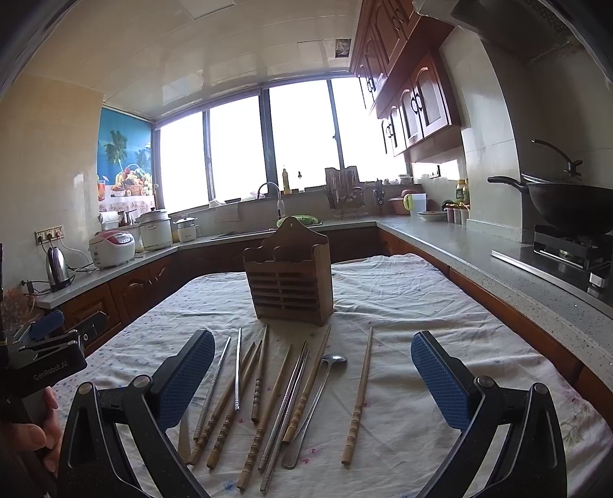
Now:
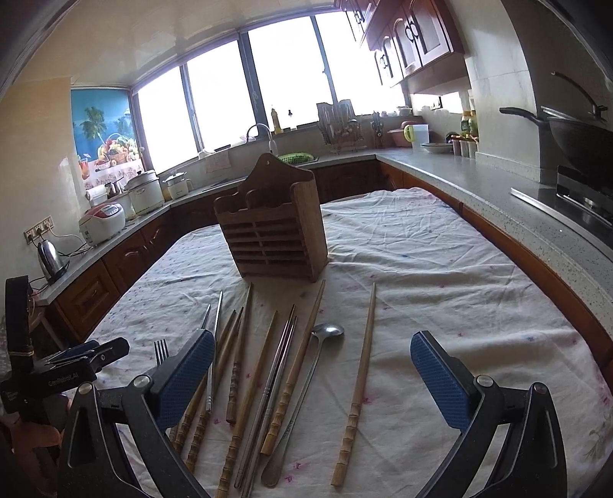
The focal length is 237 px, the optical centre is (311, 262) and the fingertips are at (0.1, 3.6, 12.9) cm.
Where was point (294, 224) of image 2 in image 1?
[310, 278]
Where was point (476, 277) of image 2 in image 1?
[454, 323]
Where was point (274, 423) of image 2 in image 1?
[294, 419]
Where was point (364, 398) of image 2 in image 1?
[364, 403]
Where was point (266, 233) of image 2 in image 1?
[286, 283]
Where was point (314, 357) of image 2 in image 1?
[324, 376]
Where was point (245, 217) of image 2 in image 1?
[269, 267]
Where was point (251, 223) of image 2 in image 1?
[275, 273]
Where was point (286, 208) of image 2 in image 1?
[306, 264]
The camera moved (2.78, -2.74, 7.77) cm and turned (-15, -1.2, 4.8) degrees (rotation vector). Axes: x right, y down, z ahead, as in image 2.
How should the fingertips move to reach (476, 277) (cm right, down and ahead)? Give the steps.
Same point in image 1: (454, 323)
Lens distortion: too large to triangulate
Depth ≈ 25.3 cm
Right of the camera ≈ 21.5 cm
Down from the camera ≈ 2.0 cm
From the fingertips = (right, down, depth) - fingertips = (21.5, 2.0, 25.3) - (0.1, 3.6, 12.9) = (21.4, -1.6, 12.4) cm
Between the fingers? no
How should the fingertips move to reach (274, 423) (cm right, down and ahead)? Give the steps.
Same point in image 1: (294, 419)
Lens distortion: noticeable, but triangulation still works here
Without the rotation = (294, 419) rotated by (15, 1.2, -4.8) degrees = (310, 342)
Shift in y = 342 - 423 = -81 px
Pixels from centre = 342 - 262 = 80 px
Depth = (focal length × move down - pixels from centre × move ahead) / shift = (237 × (-2.74) - 80 × 7.77) / (-81) = (-649.38 - 621.6) / (-81) = -1270.98 / (-81) = 15.7 cm
Right of the camera ≈ -2.9 cm
Down from the camera ≈ 13.0 cm
From the fingertips = (right, down, depth) - fingertips = (-2.9, 13.0, 15.7) - (0.1, 3.6, 12.9) = (-3.0, 9.4, 2.8) cm
Between the fingers? no
